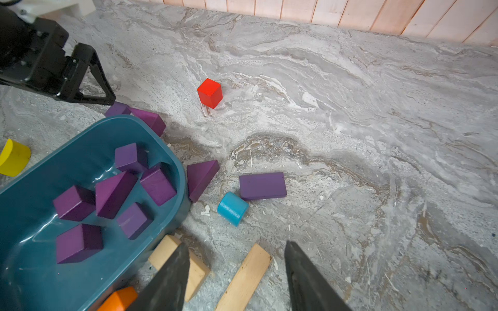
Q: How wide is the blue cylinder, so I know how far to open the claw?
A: roughly 3.2 centimetres
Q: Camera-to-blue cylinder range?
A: roughly 20.7 centimetres
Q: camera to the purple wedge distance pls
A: roughly 22.7 centimetres
